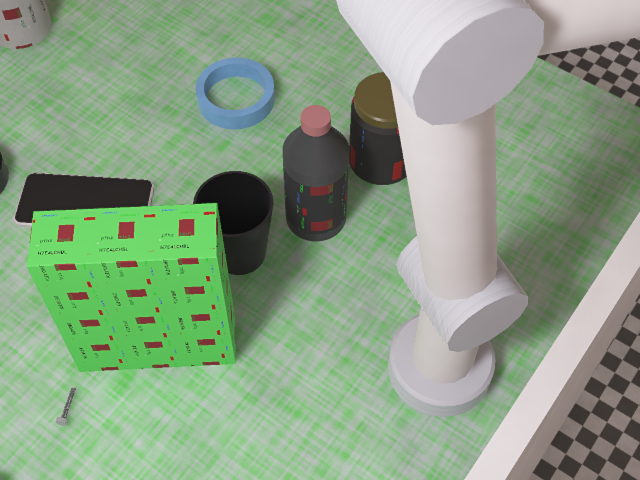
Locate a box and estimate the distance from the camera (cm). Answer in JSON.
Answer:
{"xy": [136, 285], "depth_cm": 83.4}

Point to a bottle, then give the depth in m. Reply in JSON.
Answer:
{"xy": [315, 176], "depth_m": 0.960}

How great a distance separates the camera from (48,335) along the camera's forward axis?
1.00 m

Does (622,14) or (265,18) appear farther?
(265,18)

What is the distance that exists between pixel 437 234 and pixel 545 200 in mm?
446

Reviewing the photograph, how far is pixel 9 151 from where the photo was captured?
1132mm

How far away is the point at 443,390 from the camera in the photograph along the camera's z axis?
92.8 centimetres

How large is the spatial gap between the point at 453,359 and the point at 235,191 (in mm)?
301

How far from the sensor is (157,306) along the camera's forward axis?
2.849ft

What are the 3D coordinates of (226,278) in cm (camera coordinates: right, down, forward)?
(-9.0, 3.7, 90.7)

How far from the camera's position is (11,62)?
3.968 ft

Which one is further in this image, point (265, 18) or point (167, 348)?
point (265, 18)

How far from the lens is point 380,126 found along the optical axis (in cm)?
101.5

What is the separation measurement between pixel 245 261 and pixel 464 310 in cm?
30.8

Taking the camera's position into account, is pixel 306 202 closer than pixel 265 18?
Yes

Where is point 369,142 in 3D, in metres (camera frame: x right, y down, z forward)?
(0.055, -0.107, 1.039)

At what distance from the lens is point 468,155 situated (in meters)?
0.59

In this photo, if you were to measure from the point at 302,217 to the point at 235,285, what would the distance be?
0.343 feet

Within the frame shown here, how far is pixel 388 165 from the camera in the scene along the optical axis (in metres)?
1.07
